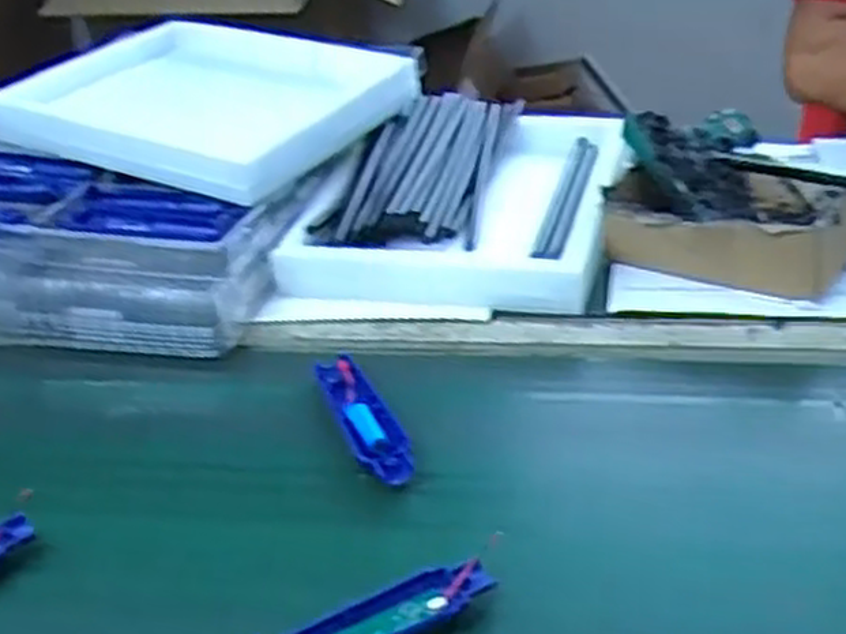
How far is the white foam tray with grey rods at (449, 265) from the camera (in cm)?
104.2
